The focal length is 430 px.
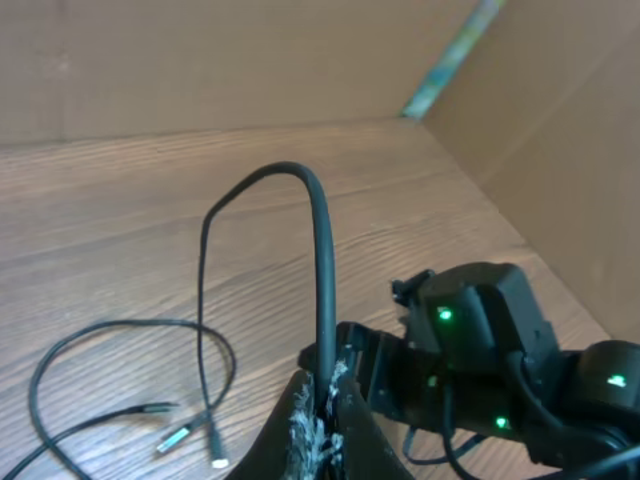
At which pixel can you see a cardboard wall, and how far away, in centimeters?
[595, 160], 76.2 centimeters

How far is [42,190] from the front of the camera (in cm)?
50.4

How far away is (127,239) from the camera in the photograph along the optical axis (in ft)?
1.673

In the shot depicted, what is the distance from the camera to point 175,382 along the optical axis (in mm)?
436

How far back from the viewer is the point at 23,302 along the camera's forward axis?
42.3 centimetres

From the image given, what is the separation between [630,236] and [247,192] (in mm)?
666

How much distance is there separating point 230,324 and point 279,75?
0.393 metres

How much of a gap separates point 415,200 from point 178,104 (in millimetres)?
436

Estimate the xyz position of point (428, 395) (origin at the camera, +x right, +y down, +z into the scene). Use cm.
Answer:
(8.5, 12.1, 33.5)

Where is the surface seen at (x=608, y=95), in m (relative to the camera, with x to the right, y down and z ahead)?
(0.497, -0.249, 0.728)

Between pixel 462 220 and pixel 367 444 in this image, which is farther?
pixel 462 220

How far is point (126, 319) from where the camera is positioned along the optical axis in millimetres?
454

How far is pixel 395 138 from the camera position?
0.904 metres

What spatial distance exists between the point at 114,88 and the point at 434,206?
1.826 feet

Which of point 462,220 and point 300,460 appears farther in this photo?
point 462,220

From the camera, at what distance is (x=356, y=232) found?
2.226 feet

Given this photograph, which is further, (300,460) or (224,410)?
(224,410)

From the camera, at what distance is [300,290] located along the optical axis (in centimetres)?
56.8
